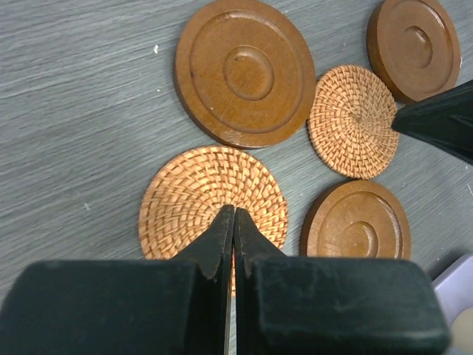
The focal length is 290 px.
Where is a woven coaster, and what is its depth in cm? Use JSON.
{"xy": [353, 138], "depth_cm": 24.4}
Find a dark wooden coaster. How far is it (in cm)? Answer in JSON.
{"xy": [357, 220], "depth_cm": 24.0}
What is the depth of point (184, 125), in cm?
20.0
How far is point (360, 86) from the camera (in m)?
0.249
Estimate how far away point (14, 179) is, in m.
0.164
